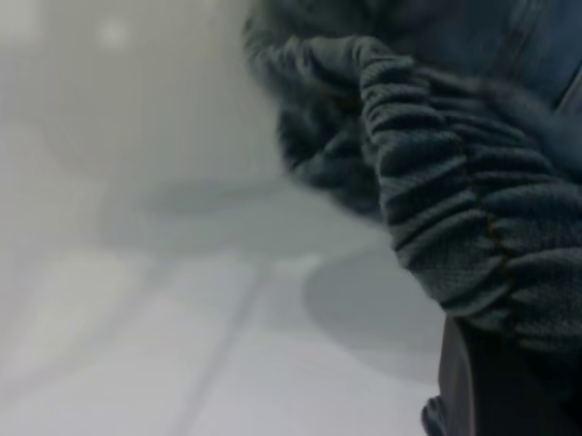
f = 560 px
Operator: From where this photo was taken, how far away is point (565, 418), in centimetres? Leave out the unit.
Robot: 8.9
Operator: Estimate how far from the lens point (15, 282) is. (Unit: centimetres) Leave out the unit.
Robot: 26.0
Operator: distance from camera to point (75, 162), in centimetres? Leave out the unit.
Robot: 25.8
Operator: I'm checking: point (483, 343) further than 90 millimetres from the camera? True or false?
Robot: true
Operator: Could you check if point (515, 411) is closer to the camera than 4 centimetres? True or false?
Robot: false
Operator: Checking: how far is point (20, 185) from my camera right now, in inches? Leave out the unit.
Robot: 9.9
